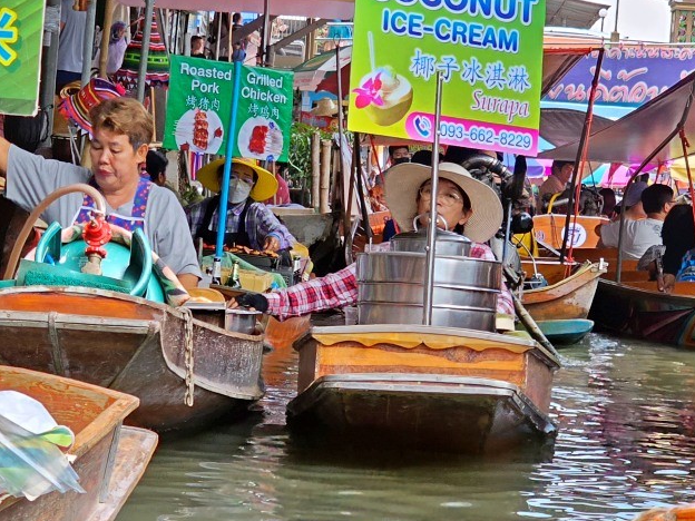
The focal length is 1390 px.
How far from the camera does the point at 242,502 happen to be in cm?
539

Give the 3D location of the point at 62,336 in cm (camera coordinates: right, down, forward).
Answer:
(-108, 29, 524)

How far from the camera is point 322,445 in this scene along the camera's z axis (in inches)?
262

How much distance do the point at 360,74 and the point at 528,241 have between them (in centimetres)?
897

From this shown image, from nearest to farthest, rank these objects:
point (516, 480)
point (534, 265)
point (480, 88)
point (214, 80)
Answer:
1. point (516, 480)
2. point (480, 88)
3. point (214, 80)
4. point (534, 265)

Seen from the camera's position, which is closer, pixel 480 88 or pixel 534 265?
pixel 480 88

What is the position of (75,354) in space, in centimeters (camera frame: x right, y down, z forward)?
(-105, 36, 534)

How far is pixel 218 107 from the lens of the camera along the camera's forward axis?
9442 mm

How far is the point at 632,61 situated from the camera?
22.4m

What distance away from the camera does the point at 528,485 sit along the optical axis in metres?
6.10

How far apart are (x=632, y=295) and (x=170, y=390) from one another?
828cm

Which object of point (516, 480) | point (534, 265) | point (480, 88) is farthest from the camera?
point (534, 265)

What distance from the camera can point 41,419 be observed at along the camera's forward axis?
3702 millimetres

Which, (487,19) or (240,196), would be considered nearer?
(487,19)

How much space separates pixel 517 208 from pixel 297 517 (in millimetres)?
7837

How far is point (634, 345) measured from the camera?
13.2 m

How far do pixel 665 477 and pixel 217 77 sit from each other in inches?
171

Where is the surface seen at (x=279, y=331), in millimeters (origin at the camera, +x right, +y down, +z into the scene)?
(-477, 489, 9645)

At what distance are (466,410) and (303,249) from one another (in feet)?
14.7

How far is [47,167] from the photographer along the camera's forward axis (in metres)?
6.29

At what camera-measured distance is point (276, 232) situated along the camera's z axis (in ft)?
32.0

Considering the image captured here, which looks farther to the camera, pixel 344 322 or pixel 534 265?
pixel 534 265

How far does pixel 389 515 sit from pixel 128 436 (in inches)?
42.3
